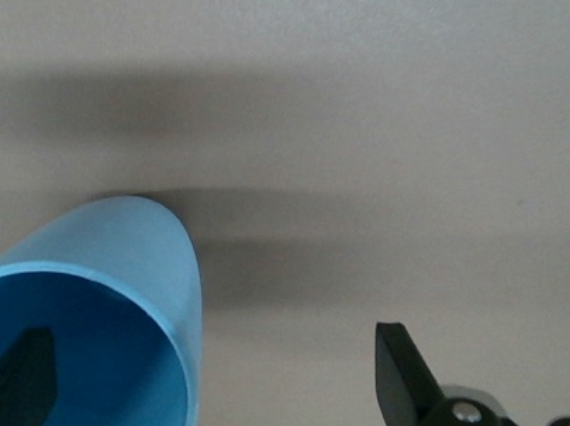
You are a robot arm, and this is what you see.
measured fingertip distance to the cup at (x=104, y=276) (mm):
44
